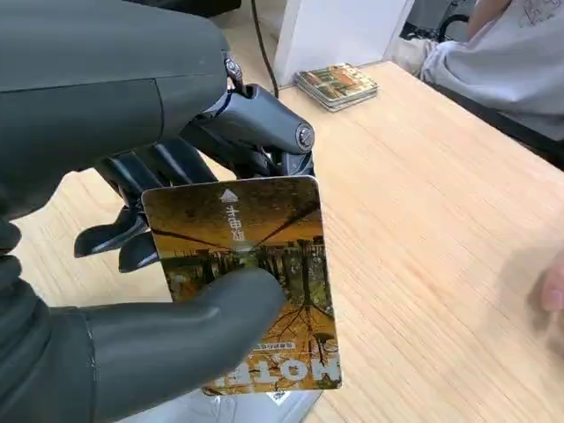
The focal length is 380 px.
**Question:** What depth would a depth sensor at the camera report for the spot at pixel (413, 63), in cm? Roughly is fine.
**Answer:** 76

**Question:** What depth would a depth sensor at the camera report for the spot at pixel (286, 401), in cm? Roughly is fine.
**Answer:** 19

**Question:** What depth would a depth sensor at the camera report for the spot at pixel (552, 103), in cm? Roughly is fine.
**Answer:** 56

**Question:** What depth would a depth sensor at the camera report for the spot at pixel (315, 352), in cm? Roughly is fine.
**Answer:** 14

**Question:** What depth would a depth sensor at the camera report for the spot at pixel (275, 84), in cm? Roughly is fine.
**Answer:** 39

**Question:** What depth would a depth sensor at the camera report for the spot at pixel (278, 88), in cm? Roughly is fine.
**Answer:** 40

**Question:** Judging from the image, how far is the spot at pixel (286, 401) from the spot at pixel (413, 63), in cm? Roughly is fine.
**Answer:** 74

